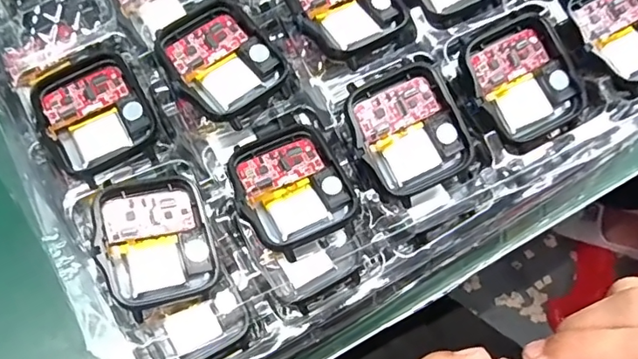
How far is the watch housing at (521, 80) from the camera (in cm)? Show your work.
Endpoints: (500, 24), (553, 133)
Actual size ≈ 4.5 cm
Size in the image = sqrt((553 - 500)^2 + (133 - 24)^2) = 121 px
Focal length ≈ 510 px
Depth = focal length * actual size / size in the image = 510 * 4.5 / 121 = 19.0 cm
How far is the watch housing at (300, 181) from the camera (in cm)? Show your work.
Endpoints: (265, 137), (317, 240)
Actual size ≈ 4.1 cm
Size in the image = sqrt((317 - 265)^2 + (240 - 137)^2) = 115 px
Depth = focal length * actual size / size in the image = 510 * 4.1 / 115 = 18.2 cm
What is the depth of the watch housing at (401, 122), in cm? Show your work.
Endpoints: (381, 78), (435, 186)
Actual size ≈ 4.3 cm
Size in the image = sqrt((435 - 381)^2 + (186 - 78)^2) = 121 px
Depth = focal length * actual size / size in the image = 510 * 4.3 / 121 = 18.1 cm
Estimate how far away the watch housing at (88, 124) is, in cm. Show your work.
Endpoints: (42, 144), (143, 91)
Actual size ≈ 4.1 cm
Size in the image = sqrt((143 - 42)^2 + (144 - 91)^2) = 114 px
Depth = focal length * actual size / size in the image = 510 * 4.1 / 114 = 18.3 cm
